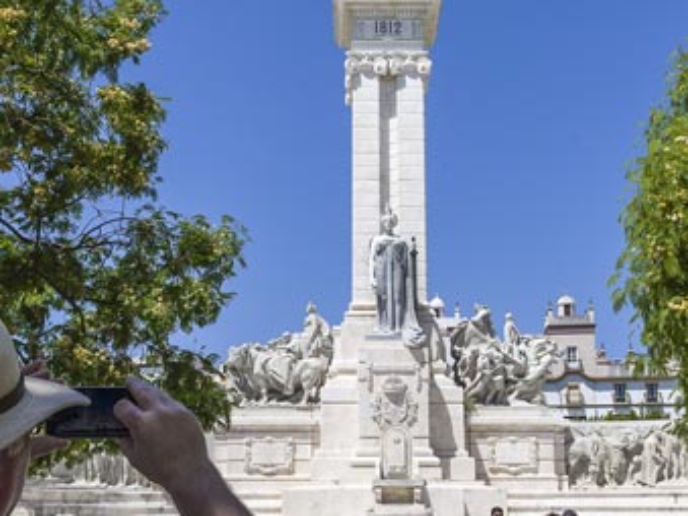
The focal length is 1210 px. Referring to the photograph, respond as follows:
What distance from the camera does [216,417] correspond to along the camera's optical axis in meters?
10.8

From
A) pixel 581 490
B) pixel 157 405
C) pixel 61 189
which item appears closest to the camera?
pixel 157 405

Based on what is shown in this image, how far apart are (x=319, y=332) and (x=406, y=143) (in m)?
6.46

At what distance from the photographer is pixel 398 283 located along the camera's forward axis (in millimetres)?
34344

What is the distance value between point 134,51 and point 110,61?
0.22 metres

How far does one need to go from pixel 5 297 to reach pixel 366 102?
29.1 m

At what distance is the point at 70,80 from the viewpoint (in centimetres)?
965

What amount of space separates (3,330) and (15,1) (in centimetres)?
713

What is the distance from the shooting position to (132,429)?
2024mm

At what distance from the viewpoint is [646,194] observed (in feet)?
27.9

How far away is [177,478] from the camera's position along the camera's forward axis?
1.98m

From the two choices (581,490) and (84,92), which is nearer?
(84,92)

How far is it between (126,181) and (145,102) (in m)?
0.71

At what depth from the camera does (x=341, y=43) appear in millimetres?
39295

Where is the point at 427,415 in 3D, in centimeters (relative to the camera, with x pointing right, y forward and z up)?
(228, 3335, -433)

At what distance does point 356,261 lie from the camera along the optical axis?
3665 centimetres

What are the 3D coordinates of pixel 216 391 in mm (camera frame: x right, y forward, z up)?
(-1118, 10483, -1162)

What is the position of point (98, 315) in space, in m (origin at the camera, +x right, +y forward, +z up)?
(-2.07, 10.09, -0.49)

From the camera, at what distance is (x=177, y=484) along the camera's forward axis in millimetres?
1978

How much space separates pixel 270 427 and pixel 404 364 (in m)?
4.27

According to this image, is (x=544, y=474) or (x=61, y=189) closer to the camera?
(x=61, y=189)

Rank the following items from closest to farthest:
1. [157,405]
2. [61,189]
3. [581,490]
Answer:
[157,405]
[61,189]
[581,490]

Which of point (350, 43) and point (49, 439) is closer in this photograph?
point (49, 439)
